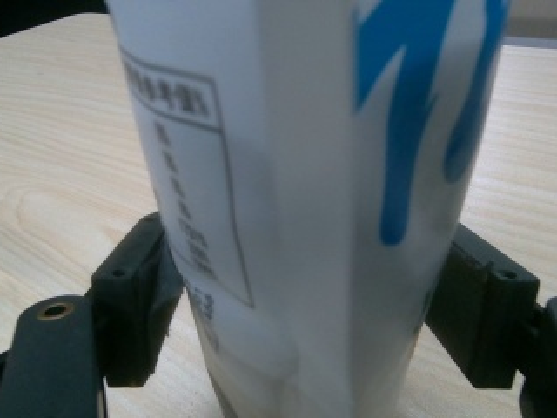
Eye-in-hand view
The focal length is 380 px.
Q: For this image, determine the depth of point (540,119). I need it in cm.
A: ~24.2 cm
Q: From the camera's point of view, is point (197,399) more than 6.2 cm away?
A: yes
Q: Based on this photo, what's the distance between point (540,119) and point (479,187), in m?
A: ~0.089 m
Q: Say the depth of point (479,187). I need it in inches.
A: ~7.7 in
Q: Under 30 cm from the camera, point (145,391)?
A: yes
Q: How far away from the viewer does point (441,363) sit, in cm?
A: ~12.9 cm
